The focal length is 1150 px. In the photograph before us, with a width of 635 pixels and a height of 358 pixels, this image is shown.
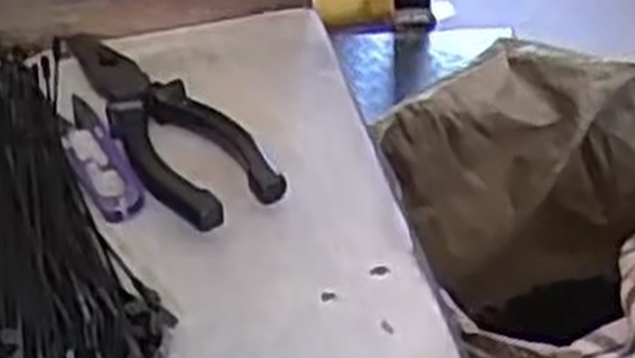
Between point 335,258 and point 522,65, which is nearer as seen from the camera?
point 335,258

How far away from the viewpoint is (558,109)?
0.84 metres

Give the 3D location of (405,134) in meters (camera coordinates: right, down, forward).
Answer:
(0.062, -0.032, 0.822)

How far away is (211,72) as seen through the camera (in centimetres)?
57.3

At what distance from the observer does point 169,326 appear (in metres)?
0.43

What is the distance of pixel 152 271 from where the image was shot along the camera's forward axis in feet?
1.49

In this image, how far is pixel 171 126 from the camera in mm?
530

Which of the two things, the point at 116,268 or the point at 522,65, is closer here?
the point at 116,268

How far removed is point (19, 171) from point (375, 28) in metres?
1.46

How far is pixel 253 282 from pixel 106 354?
2.95 inches

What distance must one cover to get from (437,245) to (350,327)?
1.631ft

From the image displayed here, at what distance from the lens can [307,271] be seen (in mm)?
452

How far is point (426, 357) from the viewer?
1.350 feet

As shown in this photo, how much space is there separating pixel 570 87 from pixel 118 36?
1.181ft

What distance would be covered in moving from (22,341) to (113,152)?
0.14 metres

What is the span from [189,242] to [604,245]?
598 mm

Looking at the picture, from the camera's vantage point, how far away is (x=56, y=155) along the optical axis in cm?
50.4

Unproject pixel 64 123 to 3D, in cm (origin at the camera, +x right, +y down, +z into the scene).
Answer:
(-12.0, -2.6, 54.3)

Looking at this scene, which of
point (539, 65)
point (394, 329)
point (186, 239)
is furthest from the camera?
point (539, 65)

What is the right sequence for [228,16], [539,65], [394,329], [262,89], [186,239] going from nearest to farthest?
[394,329], [186,239], [262,89], [228,16], [539,65]

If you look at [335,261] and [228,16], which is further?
[228,16]

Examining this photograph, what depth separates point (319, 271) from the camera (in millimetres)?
451

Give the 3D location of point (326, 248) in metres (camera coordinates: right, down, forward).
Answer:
(0.003, 0.028, 0.459)
